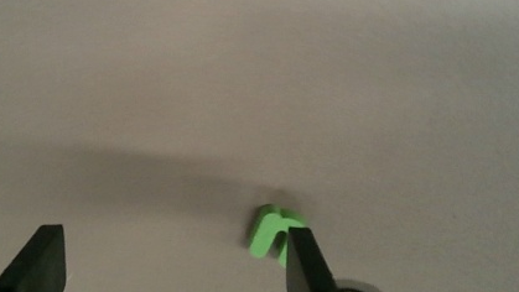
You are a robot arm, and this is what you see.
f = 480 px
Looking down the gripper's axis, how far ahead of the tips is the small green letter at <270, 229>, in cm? 5.0
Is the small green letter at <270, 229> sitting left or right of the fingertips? right
